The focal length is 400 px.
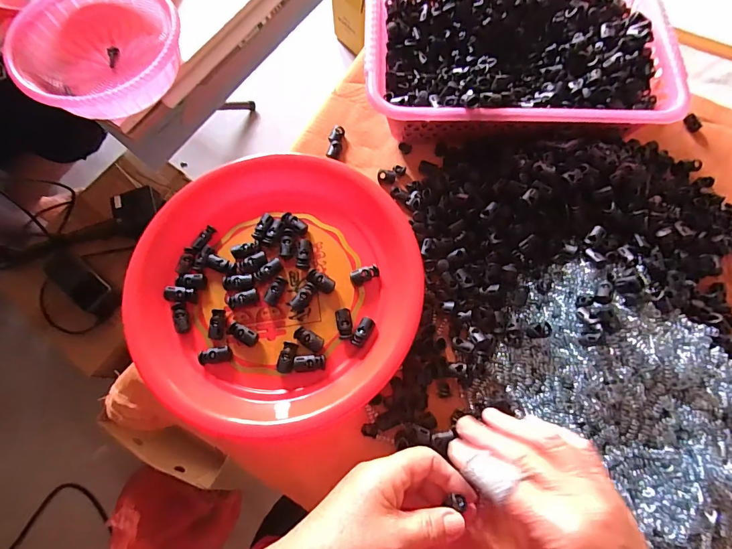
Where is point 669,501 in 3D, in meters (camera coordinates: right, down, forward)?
(0.238, 0.178, 0.309)

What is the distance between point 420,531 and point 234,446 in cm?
16.6

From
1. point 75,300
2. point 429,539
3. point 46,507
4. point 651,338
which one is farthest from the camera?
point 46,507

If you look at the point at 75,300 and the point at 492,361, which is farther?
the point at 75,300

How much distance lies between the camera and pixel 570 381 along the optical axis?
33.5cm

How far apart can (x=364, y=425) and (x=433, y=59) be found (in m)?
0.381

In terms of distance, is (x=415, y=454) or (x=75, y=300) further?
(x=75, y=300)

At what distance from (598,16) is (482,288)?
1.042 feet

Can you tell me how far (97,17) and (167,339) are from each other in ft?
1.285

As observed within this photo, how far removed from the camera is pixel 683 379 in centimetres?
32.5

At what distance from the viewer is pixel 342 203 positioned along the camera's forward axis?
0.391m

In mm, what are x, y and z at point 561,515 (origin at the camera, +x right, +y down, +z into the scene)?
(115, 142, 232)

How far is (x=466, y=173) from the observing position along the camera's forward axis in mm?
393

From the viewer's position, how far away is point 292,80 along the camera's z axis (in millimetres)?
1057

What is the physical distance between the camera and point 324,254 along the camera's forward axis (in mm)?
380

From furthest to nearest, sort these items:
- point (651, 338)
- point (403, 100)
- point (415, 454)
point (403, 100), point (651, 338), point (415, 454)

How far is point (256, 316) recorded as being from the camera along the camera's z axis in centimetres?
36.1

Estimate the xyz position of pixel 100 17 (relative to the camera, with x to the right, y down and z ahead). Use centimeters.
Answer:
(-30.6, -29.7, 45.5)

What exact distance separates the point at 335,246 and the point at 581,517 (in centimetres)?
27.6

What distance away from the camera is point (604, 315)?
0.326 m

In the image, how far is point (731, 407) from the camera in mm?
331

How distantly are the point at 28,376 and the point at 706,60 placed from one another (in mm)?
1344
